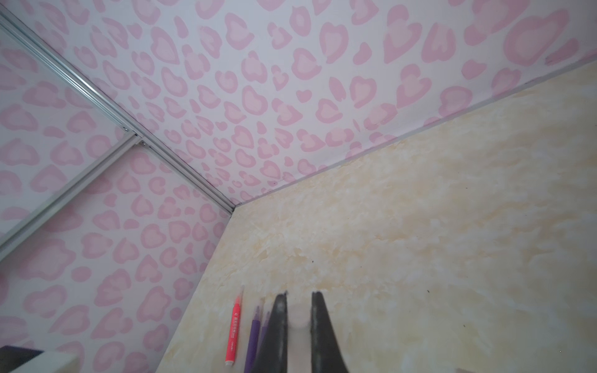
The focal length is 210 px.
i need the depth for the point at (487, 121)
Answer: The camera is 0.360 m from the point at (487, 121).
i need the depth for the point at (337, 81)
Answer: The camera is 0.456 m from the point at (337, 81).
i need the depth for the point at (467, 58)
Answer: The camera is 0.376 m from the point at (467, 58).
